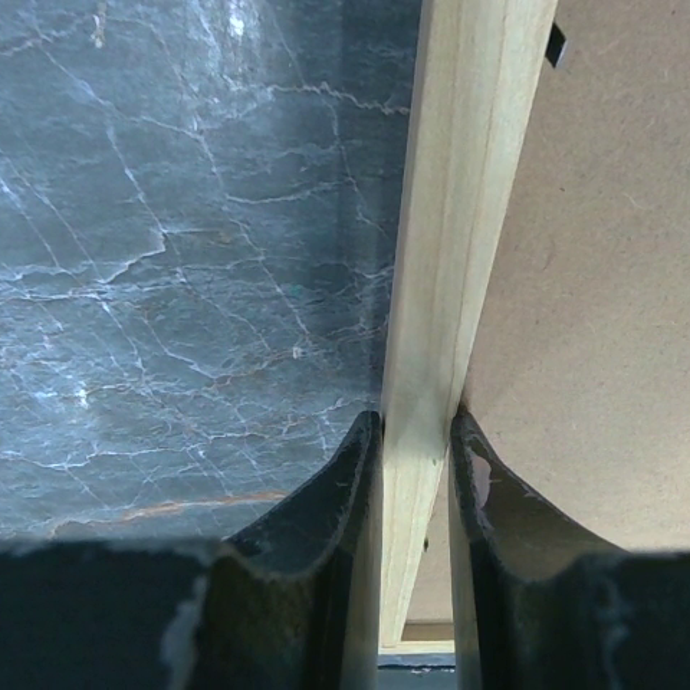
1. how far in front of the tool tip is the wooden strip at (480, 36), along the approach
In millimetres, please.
6 mm.
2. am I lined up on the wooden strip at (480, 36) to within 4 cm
No.
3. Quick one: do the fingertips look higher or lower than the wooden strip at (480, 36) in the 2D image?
Lower.
